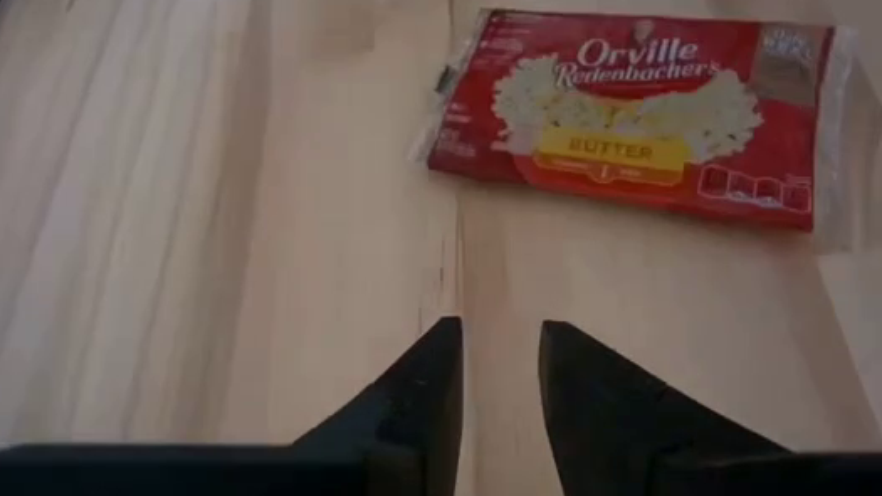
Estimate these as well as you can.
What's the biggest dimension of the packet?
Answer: Around 7.4 inches.
